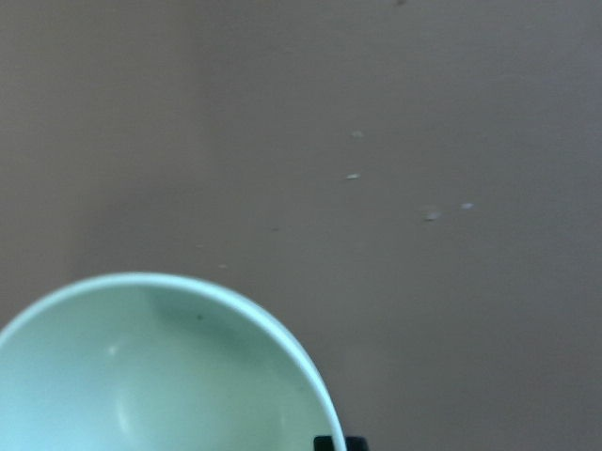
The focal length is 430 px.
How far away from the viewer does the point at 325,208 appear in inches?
7.94

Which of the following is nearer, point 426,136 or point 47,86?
point 426,136

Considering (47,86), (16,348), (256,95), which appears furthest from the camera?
(47,86)

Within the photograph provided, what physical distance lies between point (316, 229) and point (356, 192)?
0.026 metres

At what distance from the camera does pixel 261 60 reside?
204mm

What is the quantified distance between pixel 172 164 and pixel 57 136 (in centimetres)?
7.1

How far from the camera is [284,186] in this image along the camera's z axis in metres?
0.206

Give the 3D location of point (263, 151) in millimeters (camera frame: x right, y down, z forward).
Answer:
(-18, -34, 207)

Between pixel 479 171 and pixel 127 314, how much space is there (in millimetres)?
159

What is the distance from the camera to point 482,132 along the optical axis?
0.598 ft

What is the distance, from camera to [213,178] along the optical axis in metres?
0.215

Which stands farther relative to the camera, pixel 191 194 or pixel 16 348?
pixel 191 194

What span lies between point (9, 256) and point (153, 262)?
94 mm

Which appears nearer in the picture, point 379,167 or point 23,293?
point 379,167

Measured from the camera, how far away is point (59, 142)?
9.28 inches

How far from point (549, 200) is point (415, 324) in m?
0.077

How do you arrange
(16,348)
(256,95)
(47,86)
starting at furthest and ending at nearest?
(47,86) → (256,95) → (16,348)

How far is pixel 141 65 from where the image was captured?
0.720ft

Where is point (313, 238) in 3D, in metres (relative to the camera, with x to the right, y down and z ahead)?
(0.005, 0.007, 0.204)

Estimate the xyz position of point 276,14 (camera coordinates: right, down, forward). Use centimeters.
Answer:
(-1.2, -9.7, 20.0)

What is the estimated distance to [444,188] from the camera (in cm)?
18.8

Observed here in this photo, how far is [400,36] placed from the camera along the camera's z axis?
0.187 metres

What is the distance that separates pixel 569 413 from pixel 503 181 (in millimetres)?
102
